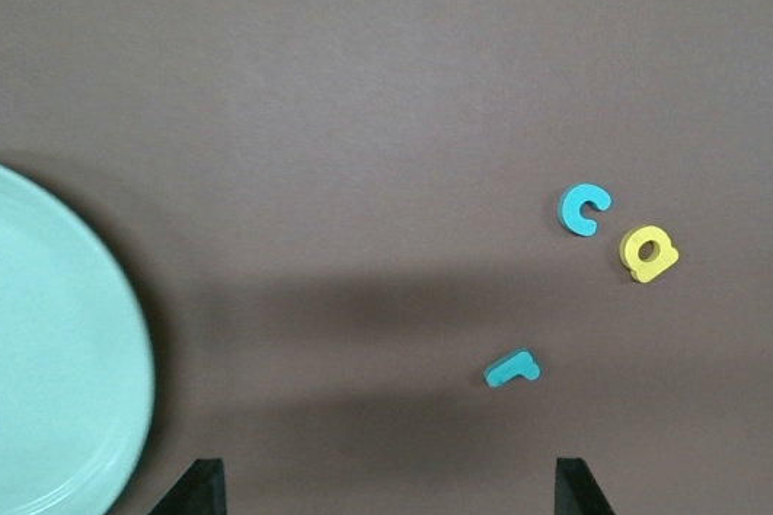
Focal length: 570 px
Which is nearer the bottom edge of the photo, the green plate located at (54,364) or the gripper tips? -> the gripper tips
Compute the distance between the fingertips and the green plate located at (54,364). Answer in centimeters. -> 18.9 cm
